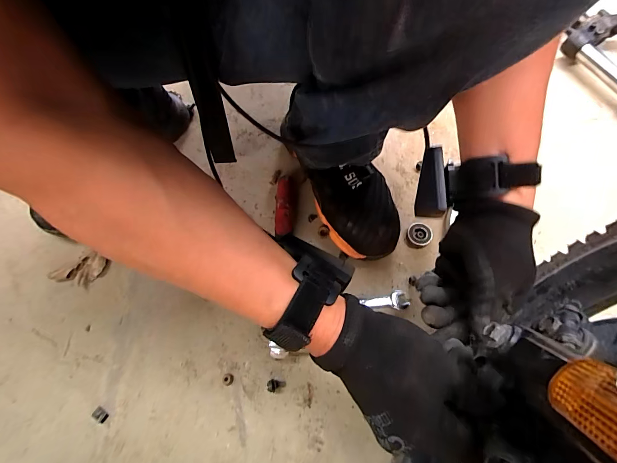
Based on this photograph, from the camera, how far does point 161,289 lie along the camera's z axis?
41.6 centimetres

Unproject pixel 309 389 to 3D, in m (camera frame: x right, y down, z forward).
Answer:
(0.001, 0.186, 0.367)

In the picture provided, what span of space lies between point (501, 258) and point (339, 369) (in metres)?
0.17

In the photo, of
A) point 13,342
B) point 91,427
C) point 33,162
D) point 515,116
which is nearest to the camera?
point 33,162

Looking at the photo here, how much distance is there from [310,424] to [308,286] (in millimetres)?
237

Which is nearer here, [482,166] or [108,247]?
[108,247]

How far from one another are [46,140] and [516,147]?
12.72 inches

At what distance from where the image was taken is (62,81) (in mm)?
161

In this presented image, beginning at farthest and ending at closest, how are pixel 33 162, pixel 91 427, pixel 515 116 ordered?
pixel 91 427 > pixel 515 116 > pixel 33 162

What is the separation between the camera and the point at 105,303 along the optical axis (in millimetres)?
409

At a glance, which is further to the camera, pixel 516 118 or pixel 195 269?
pixel 516 118

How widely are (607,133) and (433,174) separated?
0.48m

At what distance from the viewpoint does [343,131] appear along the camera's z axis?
27.9 cm

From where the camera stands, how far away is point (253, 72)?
32.5 centimetres

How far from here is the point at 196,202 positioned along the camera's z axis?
0.19m

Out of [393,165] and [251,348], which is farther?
[393,165]

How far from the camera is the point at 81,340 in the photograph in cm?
39.1

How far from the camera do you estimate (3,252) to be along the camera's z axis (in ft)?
1.46

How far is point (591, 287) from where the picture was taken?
0.28 m

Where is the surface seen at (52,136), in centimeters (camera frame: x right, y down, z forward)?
(-12.8, -4.7, 15.6)

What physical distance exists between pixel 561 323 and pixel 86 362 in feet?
1.58

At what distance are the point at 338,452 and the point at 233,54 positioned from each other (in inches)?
17.30

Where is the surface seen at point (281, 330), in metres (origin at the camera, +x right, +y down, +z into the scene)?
(-0.017, 0.061, 0.191)
